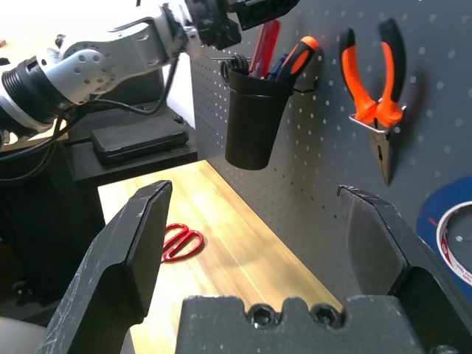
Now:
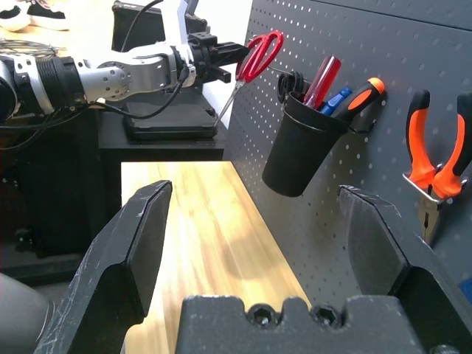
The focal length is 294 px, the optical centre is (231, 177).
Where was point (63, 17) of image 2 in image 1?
[8, 62]
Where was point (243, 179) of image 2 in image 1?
[221, 173]
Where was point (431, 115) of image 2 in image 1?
[361, 53]
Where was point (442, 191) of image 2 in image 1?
[386, 120]
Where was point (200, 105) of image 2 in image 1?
[167, 115]
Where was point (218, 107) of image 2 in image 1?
[185, 114]
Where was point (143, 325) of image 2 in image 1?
[149, 332]
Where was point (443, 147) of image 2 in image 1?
[380, 81]
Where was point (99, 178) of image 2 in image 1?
[81, 208]
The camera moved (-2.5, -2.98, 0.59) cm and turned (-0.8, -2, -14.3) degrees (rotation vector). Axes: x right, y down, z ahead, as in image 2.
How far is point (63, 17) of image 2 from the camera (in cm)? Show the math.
In image 1: (8, 62)
Lens distortion: small
Corrected for the turn = (8, 62) rotated by (0.8, 2, 14.3) degrees = (57, 11)
Disparity in x = 57 - 63 = -6 px, too small to triangulate
Depth by eye: about 124.8 cm
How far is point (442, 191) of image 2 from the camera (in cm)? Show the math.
In image 1: (386, 120)
Lens distortion: small
Corrected for the turn = (386, 120) rotated by (0.8, 2, 14.3) degrees = (410, 157)
Disparity in y = 157 - 191 = -34 px
Pixels from centre = 157 - 177 = -20 px
Depth = (focal length * move down - pixels from centre * move ahead) / disparity = (294 * (-2.98) - (-20) * 0.59) / (-34) = (-876.12 - (-11.8)) / (-34) = -864.32 / (-34) = 25.4 cm
